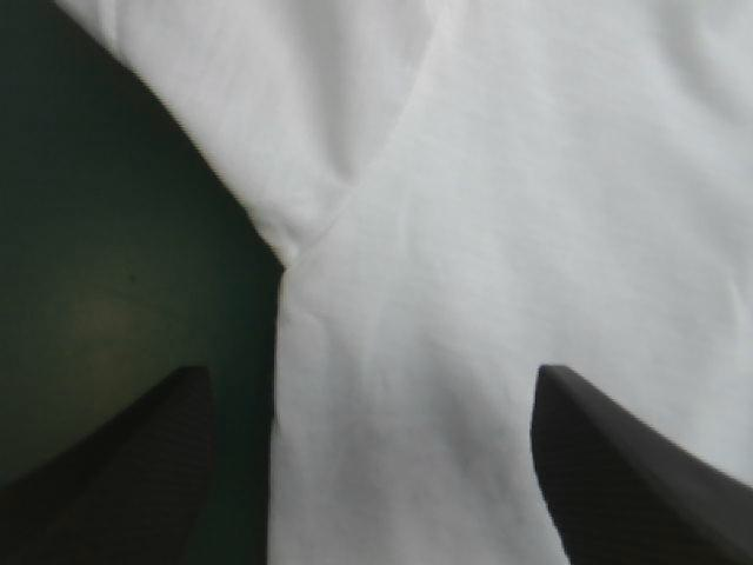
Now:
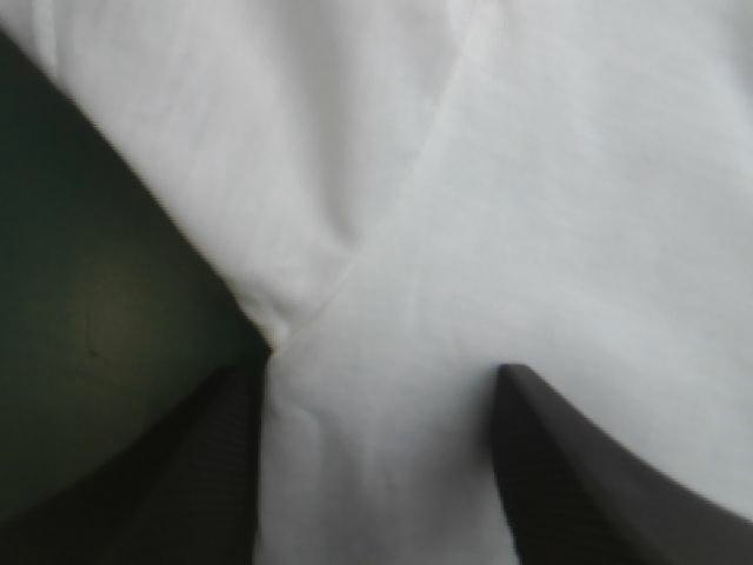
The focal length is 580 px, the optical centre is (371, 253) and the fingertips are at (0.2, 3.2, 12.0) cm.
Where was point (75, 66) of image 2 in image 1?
[133, 39]
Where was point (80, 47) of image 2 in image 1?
[137, 25]
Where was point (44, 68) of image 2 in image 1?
[105, 42]
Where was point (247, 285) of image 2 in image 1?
[265, 212]
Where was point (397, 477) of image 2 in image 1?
[391, 376]
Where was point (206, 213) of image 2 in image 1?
[233, 153]
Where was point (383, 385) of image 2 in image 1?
[378, 298]
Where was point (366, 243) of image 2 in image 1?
[362, 178]
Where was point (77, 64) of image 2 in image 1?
[134, 38]
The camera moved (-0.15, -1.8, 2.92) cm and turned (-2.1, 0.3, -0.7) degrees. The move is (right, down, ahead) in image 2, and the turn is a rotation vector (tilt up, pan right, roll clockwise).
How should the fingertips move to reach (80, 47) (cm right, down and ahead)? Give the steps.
Match in image 1: (137, 25)
Lens distortion: small
Without the rotation = (137, 25) rotated by (2.1, -0.3, 0.7) degrees = (133, -3)
Shift in x = 133 - 80 = 53 px
Pixels from centre = 133 - 371 = -238 px
Depth = (focal length × move right - pixels from centre × move ahead) / shift = (580 × (-0.15) - (-238) × 2.92) / 53 = (-87 - (-694.96)) / 53 = 607.96 / 53 = 11.5 cm
Right of the camera = (x - centre x) × depth / focal length = (80 - 371) × 11.5 / 580 = -5.8 cm
Down from the camera = (y - centre y) × depth / focal length = (47 - 253) × 11.5 / 580 = -4.1 cm
Offset = (right, down, depth) - fingertips = (-5.8, -4.1, 11.5) - (0.2, 3.2, 12.0) = (-6.0, -7.3, -0.5) cm
Between the fingers? no
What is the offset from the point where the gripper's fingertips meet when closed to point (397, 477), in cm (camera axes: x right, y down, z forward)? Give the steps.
Match in image 1: (391, 376)
Lens distortion: small
Without the rotation = (391, 376) rotated by (2.1, -0.3, 0.7) degrees = (386, 354)
Shift in y = 354 - 477 = -123 px
Pixels from centre = 354 - 253 = 101 px
Depth = (focal length × move down - pixels from centre × move ahead) / shift = (580 × (-1.8) - 101 × 2.92) / (-123) = (-1044 - 294.92) / (-123) = -1338.92 / (-123) = 10.9 cm
Right of the camera = (x - centre x) × depth / focal length = (397 - 371) × 10.9 / 580 = 0.5 cm
Down from the camera = (y - centre y) × depth / focal length = (477 - 253) × 10.9 / 580 = 4.2 cm
Offset = (right, down, depth) - fingertips = (0.5, 4.2, 10.9) - (0.2, 3.2, 12.0) = (0.3, 1.0, -1.1) cm
Between the fingers? yes
